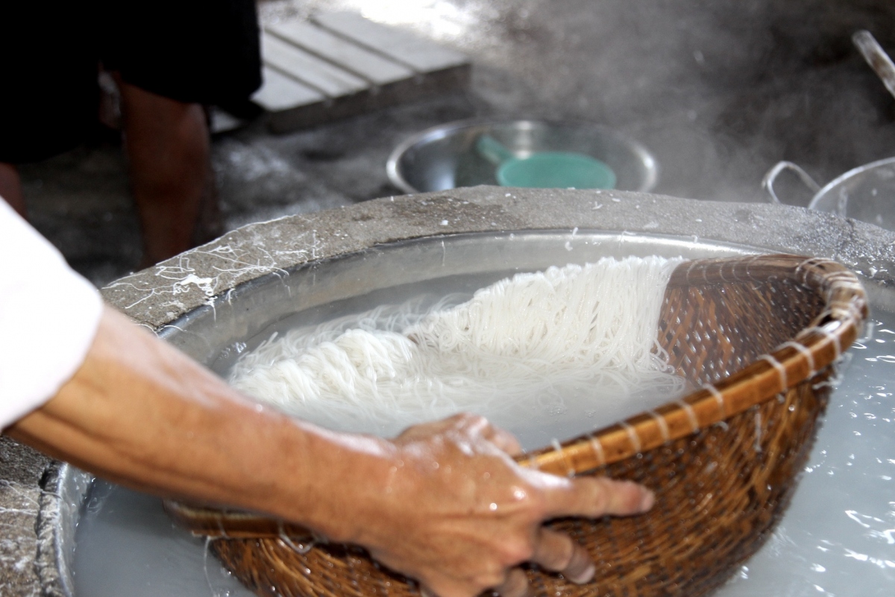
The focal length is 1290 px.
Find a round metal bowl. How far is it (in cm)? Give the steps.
Position in the image: (520, 139)
Opposite edges: (389, 157), (647, 152)
Apparent size = √((647 - 389)² + (157 - 152)²) = 258 px
Actual size ≈ 41.4 cm
Depth = focal length · actual size / apparent size = 1290 · 41.4 / 258 = 207.0 cm
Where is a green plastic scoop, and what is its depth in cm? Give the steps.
Position in the image: (545, 169)
Opposite edges: (479, 154), (614, 180)
Apparent size = √((614 - 479)² + (180 - 154)²) = 137 px
Actual size ≈ 21.7 cm
Depth = focal length · actual size / apparent size = 1290 · 21.7 / 137 = 204.3 cm
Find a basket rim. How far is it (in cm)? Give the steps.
Position in the image: (679, 410)
Opposite edges: (201, 533), (867, 308)
Apparent size = √((867 - 201)² + (533 - 308)²) = 703 px
Actual size ≈ 54.6 cm
Depth = focal length · actual size / apparent size = 1290 · 54.6 / 703 = 100.2 cm
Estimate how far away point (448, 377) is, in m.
1.264
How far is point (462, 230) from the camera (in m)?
1.402
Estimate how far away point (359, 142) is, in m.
2.447
